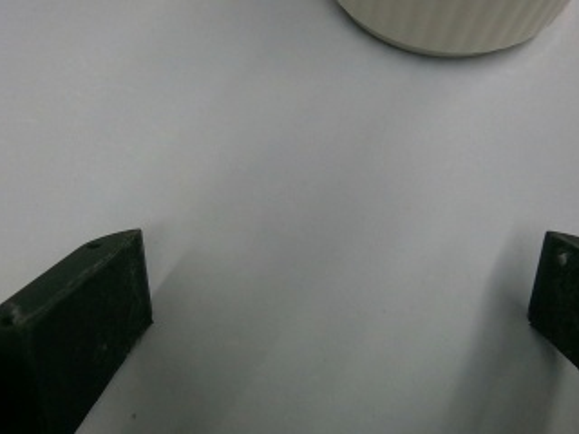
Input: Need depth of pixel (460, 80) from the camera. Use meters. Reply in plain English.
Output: The range from the camera to pixel (460, 80) is 0.120 m.
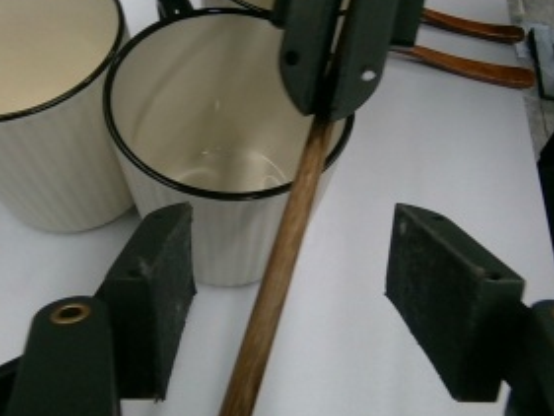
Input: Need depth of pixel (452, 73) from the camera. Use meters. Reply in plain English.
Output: The range from the camera to pixel (452, 73) is 0.308 m.
